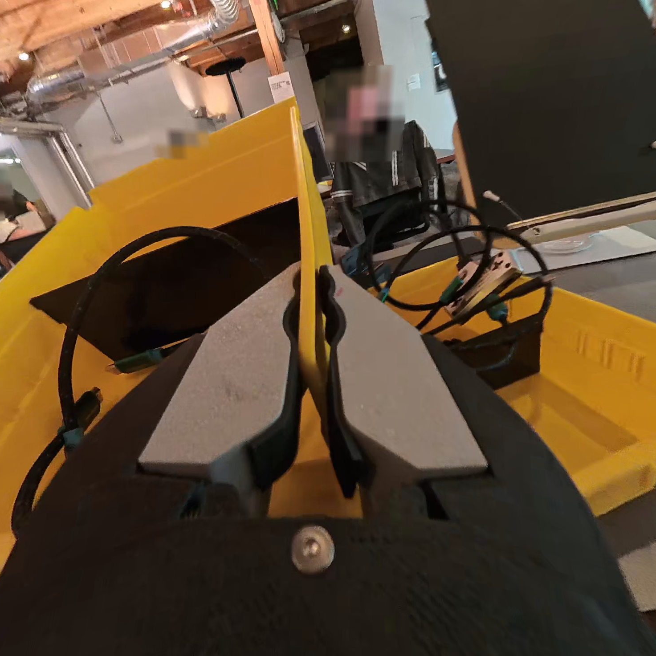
**If I'm looking through this camera, how far away is the surface at <620, 497> (millimeters)? Return JSON.**
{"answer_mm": 248}

**Estimate depth: the surface at <54, 30>. [millimeters] Return JSON.**
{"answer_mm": 4047}

**Say the depth of the surface at <439, 5>. [millimeters] Return JSON.**
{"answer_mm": 579}

**Hey, which is nearer the camera, the surface at <332, 491> or the surface at <204, 477>? Return JSON.**
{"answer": "surface at <204, 477>"}

**Estimate the distance from the camera to the surface at <51, 299>. [millimeters] Return JSON.**
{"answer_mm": 235}

**Say the depth of the surface at <212, 255>. [millimeters] Return JSON.**
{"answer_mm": 227}

**Distance from the surface at <212, 255> to the surface at <332, 491> (millimeters)? Return JSON.**
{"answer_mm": 156}

